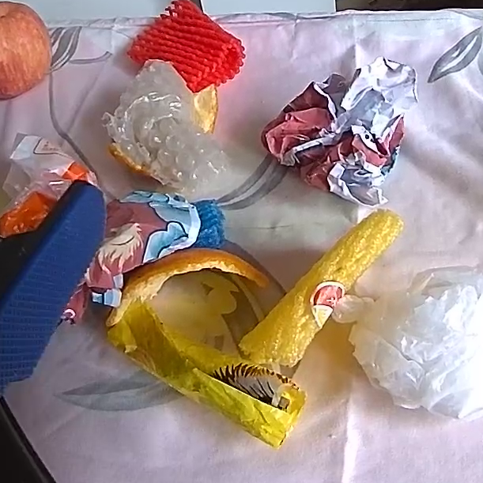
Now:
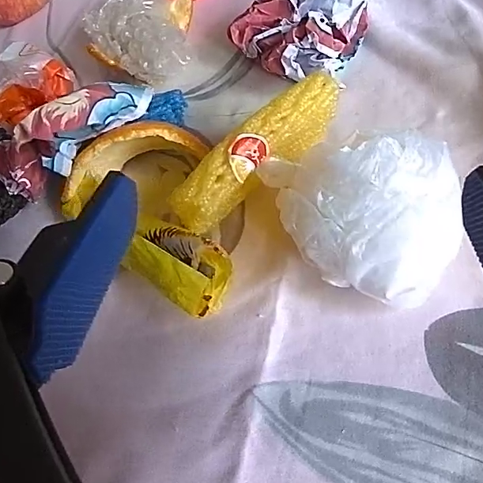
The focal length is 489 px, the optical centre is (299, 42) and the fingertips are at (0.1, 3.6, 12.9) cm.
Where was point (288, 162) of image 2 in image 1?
[358, 298]
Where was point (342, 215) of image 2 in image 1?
[424, 356]
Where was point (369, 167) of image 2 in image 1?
[452, 316]
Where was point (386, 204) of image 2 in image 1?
[464, 345]
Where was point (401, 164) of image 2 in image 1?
[477, 309]
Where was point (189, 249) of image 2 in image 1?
[268, 388]
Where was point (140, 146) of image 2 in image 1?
[187, 270]
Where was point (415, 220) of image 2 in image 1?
out of view
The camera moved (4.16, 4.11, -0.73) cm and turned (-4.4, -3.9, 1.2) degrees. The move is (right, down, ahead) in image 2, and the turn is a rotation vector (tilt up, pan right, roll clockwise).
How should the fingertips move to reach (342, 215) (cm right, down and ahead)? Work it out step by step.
In image 1: (424, 356)
Lens distortion: too large to triangulate
Estimated depth ~ 15.3 cm
Right of the camera ~ 1.4 cm
Down from the camera ~ 5.7 cm
From the fingertips = (right, down, depth) - fingertips = (1.4, 5.7, 15.3) - (0.1, 3.6, 12.9) = (1.3, 2.1, 2.4) cm
Is that point where the fingertips would close? no
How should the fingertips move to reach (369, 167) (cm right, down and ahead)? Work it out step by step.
In image 1: (452, 316)
Lens distortion: too large to triangulate
Estimated depth ~ 15.2 cm
Right of the camera = (x - centre x) * depth / focal length = (369 - 299) * 15.2 / 489 = 2.2 cm
Down from the camera = (y - centre y) * depth / focal length = (167 - 42) * 15.2 / 489 = 3.9 cm
From the fingertips = (right, down, depth) - fingertips = (2.2, 3.9, 15.2) - (0.1, 3.6, 12.9) = (2.1, 0.3, 2.3) cm
Is that point where the fingertips would close? no
